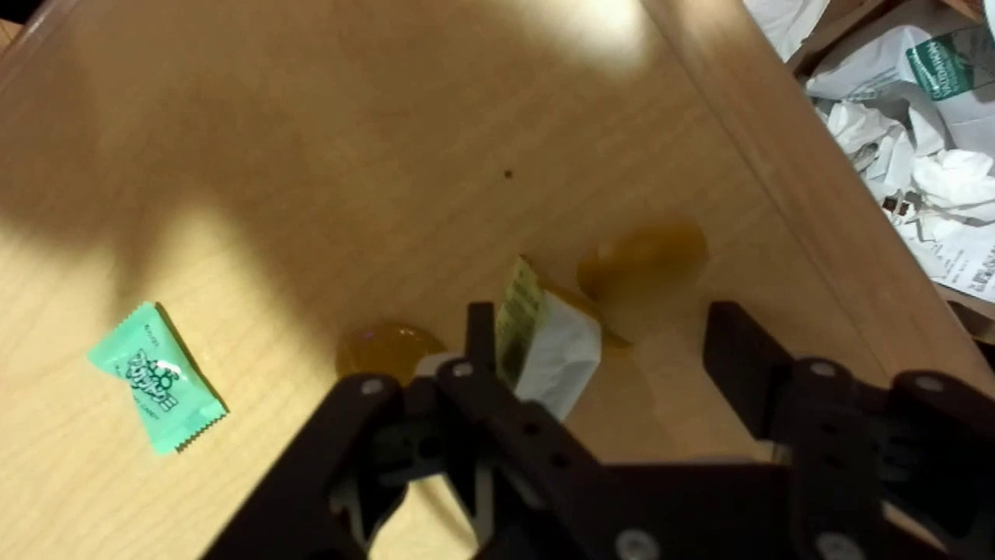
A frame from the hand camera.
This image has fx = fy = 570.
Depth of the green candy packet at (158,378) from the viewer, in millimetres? around 232 mm
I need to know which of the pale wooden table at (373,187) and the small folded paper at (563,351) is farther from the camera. the pale wooden table
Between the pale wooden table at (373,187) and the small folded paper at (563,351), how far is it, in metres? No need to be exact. around 0.09 m
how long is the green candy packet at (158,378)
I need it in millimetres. around 58 mm
